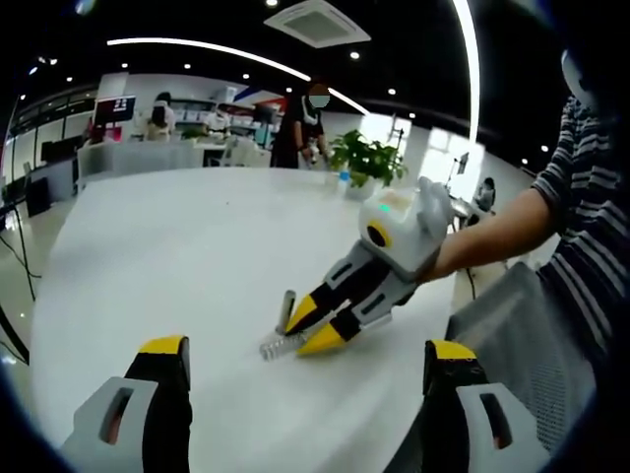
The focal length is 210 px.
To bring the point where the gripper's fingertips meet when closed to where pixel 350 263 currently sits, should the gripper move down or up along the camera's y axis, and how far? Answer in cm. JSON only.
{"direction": "up", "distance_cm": 3.8}

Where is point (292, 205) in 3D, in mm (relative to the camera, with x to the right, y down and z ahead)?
(-61, -122, 649)

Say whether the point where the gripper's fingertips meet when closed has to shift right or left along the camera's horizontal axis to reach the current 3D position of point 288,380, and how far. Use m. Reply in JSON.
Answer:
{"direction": "left", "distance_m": 0.025}

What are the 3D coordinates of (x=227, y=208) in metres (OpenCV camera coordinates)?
(-0.224, -0.095, 0.516)

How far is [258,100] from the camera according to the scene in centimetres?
406.0

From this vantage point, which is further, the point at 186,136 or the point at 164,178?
the point at 186,136

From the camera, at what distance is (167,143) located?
2.784 ft

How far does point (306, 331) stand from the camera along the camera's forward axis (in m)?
0.223

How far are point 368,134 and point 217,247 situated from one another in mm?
5404

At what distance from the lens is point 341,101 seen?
459.9 cm

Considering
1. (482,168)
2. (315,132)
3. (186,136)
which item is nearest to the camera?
(315,132)

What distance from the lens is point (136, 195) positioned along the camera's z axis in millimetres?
465

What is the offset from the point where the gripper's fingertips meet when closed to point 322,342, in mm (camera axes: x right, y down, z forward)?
(6, 35, 68)

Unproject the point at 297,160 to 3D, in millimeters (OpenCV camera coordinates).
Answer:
(-114, -658, 1542)

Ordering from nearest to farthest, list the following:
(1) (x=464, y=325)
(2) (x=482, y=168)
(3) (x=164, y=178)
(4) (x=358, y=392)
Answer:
(4) (x=358, y=392) → (1) (x=464, y=325) → (3) (x=164, y=178) → (2) (x=482, y=168)

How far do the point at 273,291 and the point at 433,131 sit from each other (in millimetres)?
5167

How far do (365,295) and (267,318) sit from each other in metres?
0.117

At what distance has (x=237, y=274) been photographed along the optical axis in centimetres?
29.1

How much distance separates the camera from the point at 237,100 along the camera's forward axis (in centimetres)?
379.2

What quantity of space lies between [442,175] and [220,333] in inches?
198.33

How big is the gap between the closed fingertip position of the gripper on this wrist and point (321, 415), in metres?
0.094

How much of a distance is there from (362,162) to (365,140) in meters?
0.115

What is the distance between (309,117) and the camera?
1.440m

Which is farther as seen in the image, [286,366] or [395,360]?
[395,360]

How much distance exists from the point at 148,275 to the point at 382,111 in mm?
5640

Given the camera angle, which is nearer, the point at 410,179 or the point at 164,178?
the point at 164,178

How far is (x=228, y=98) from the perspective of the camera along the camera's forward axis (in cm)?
365.0
